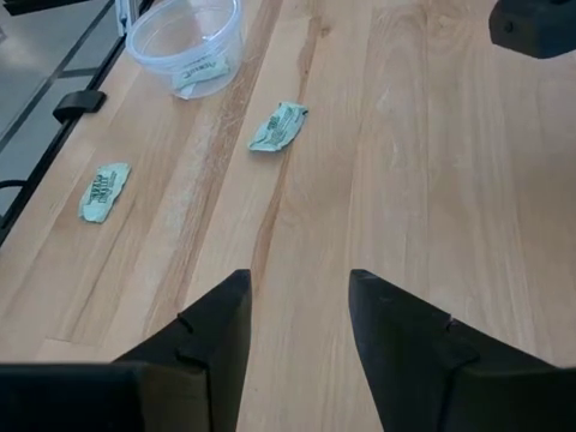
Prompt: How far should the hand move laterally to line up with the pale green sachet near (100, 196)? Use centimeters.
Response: For the pale green sachet near (100, 196): 14.0 cm left.

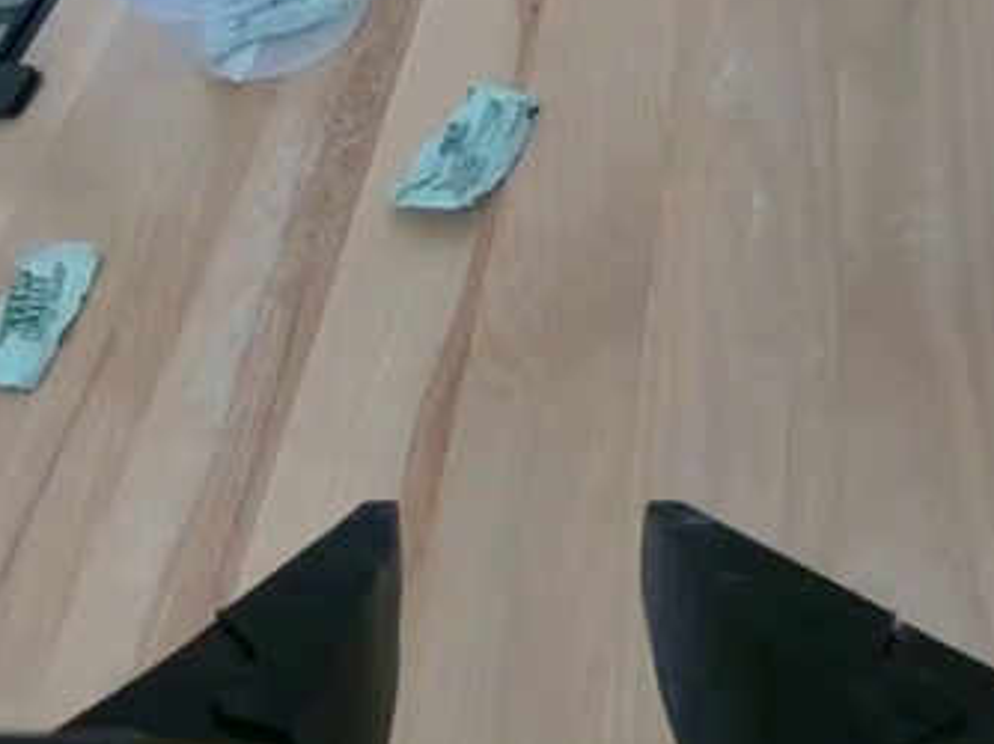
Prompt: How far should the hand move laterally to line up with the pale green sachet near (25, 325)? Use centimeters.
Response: For the pale green sachet near (25, 325): 14.1 cm left.

